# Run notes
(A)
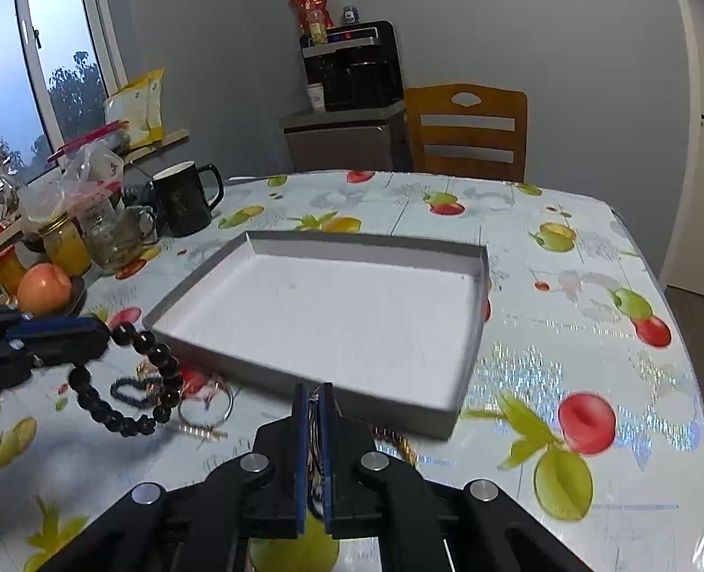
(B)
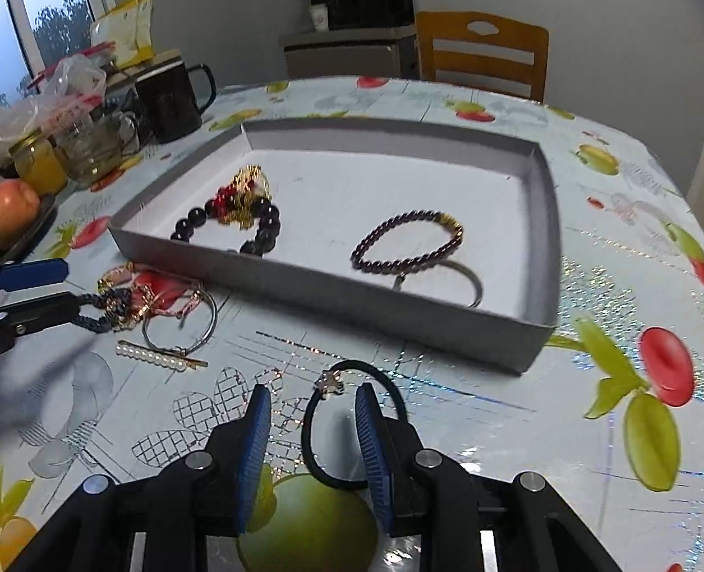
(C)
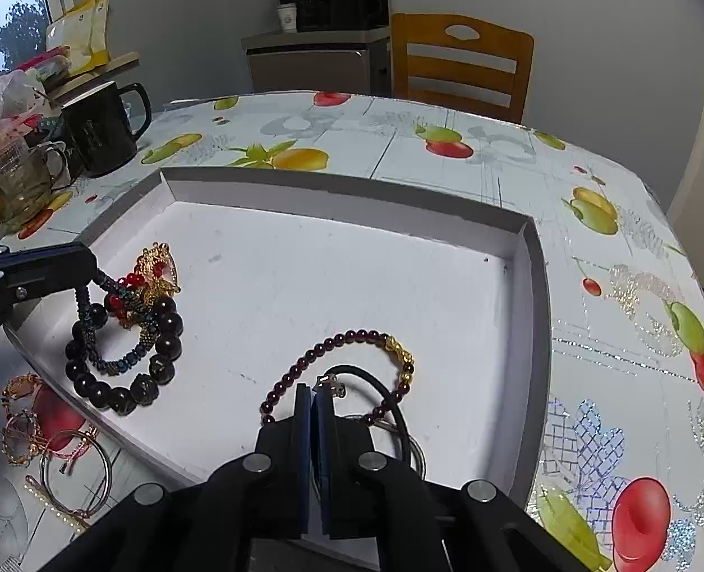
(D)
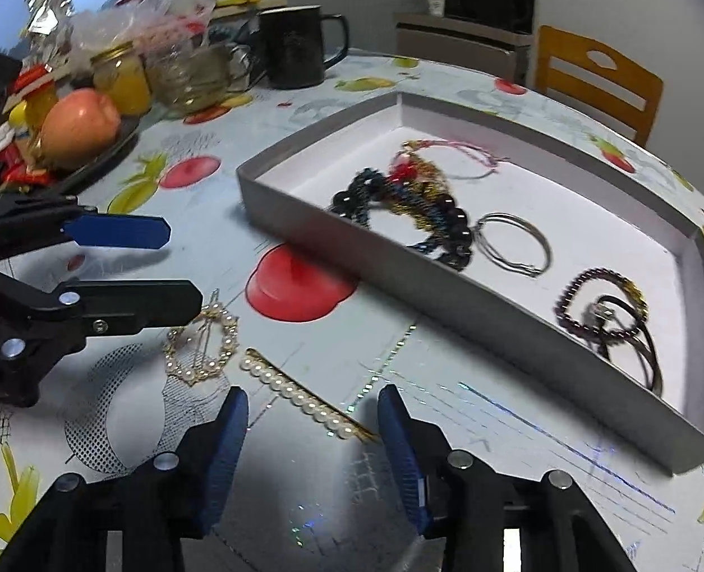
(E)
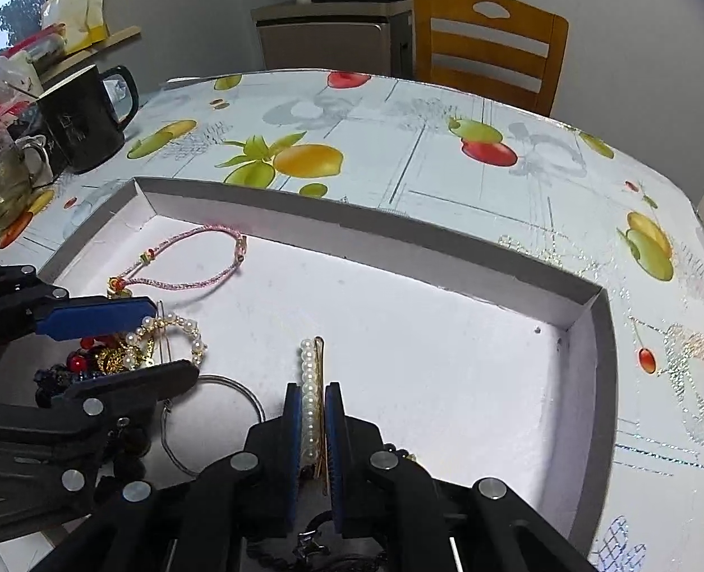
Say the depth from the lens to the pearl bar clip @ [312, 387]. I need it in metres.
The camera is 0.131 m from the pearl bar clip @ [312, 387].
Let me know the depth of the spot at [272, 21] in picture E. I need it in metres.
Around 0.764 m.
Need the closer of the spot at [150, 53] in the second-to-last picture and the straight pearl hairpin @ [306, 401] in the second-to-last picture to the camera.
Closer: the straight pearl hairpin @ [306, 401] in the second-to-last picture
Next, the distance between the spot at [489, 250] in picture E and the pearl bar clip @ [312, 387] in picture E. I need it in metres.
Roughly 0.096 m in a straight line.
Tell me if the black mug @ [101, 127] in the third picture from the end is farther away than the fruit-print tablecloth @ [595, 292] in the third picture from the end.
Yep
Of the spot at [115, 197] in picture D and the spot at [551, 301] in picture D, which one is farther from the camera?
That's the spot at [115, 197] in picture D.
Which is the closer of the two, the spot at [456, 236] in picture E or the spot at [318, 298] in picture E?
The spot at [456, 236] in picture E, I think.
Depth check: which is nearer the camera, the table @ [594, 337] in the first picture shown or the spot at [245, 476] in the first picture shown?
The spot at [245, 476] in the first picture shown, I think.
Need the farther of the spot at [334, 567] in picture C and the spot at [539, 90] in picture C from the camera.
The spot at [539, 90] in picture C is further.
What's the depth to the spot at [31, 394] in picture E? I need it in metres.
It's roughly 0.131 m from the lens.
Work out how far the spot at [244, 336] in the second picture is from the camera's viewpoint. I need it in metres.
It's about 0.174 m away.
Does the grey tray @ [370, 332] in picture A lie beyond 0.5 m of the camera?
Nope
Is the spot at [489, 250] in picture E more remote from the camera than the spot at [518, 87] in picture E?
Nope
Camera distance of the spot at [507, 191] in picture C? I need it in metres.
Looks like 0.281 m.
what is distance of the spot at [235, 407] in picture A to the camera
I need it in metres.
The depth is 0.245 m.
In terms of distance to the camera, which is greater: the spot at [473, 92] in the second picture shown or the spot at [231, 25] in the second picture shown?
The spot at [231, 25] in the second picture shown is deeper.
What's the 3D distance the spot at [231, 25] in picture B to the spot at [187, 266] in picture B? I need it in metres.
About 1.435 m apart.
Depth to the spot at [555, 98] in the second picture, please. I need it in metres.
That's 1.006 m.
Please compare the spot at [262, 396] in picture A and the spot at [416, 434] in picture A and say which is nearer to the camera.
the spot at [416, 434] in picture A
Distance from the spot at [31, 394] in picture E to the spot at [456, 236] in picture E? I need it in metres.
Approximately 0.251 m.
